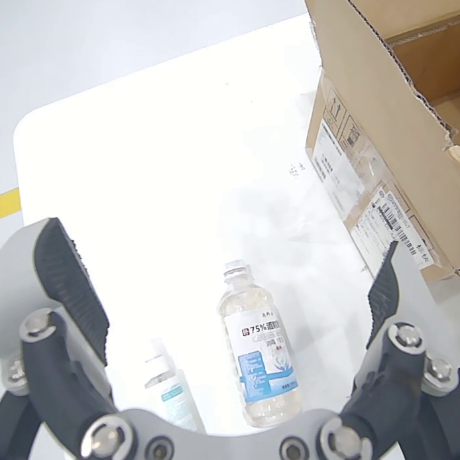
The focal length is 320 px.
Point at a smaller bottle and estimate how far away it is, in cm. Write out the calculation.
Position in the image: (166, 387)
Edge pixels: (149, 396), (185, 382)
Apparent span = sqrt((185 - 149)**2 + (396 - 382)**2) = 39 px
Actual span ~ 4.3 cm
Distance = focal length * actual span / apparent span = 320 * 4.3 / 39 = 35.3 cm
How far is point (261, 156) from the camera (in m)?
0.477
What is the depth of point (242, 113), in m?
0.504
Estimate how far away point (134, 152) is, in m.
0.496
